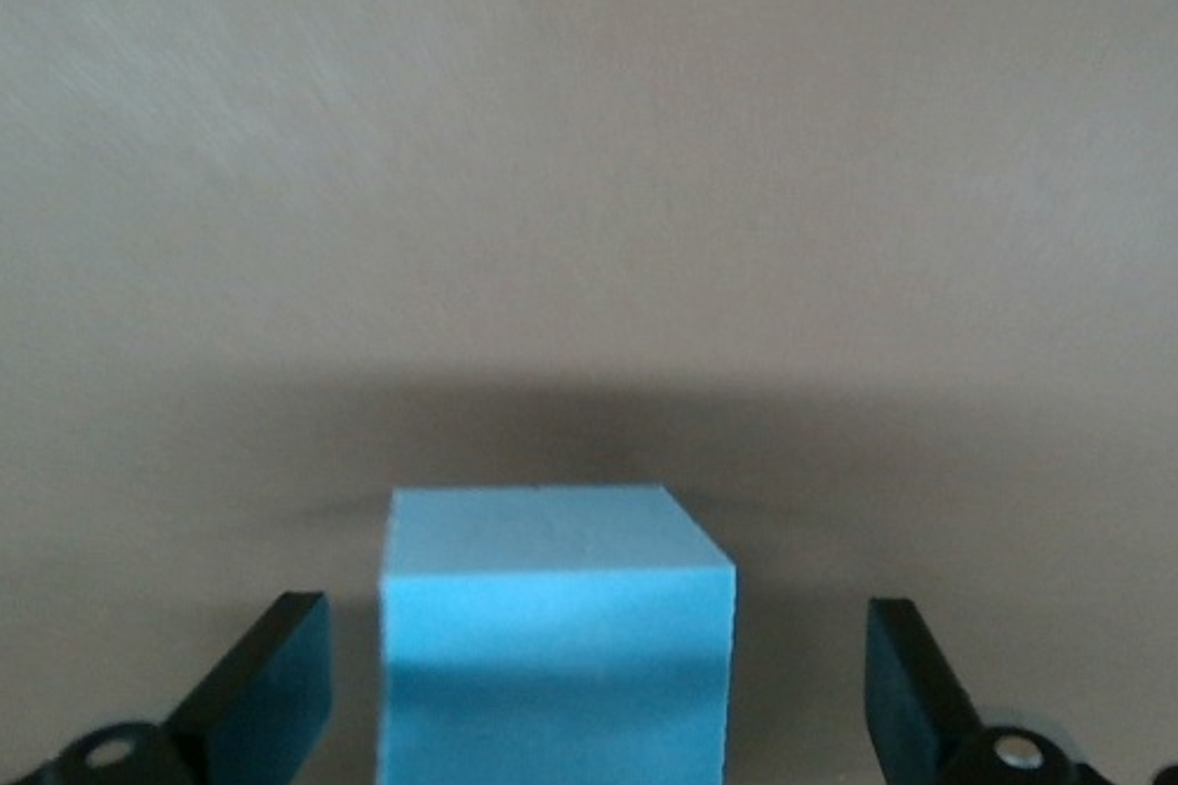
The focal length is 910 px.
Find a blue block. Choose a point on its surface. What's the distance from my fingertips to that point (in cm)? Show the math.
Where the fingertips would meet: pixel (601, 615), depth ≈ 16.4 cm
Blue block: pixel (560, 619), depth ≈ 15.5 cm
Forward = object depth − fingertip depth = 15.5 − 16.4 = -0.9 cm
Right of the fingertips ≈ -0.6 cm
Down from the fingertips ≈ -0.3 cm
Straight-line distance = √(forward² + right² + down²) = √((-0.9)² + (-0.6)² + (-0.3)²) = 1.1 cm
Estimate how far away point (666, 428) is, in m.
0.212
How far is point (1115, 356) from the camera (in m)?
0.242
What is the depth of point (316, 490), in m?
0.194
